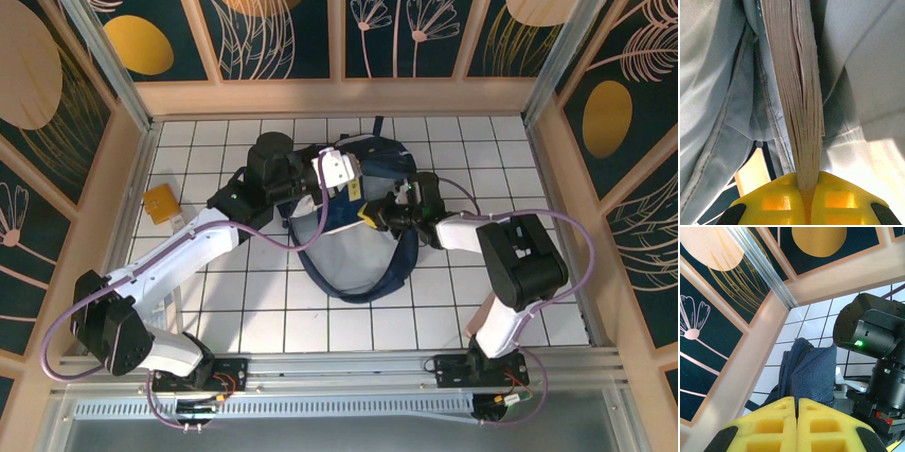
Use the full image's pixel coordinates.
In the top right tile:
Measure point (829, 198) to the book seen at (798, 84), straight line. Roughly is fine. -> 5 cm
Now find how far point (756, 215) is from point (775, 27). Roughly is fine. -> 7 cm
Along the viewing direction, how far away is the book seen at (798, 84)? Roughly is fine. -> 8 cm
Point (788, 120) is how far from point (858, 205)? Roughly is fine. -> 4 cm
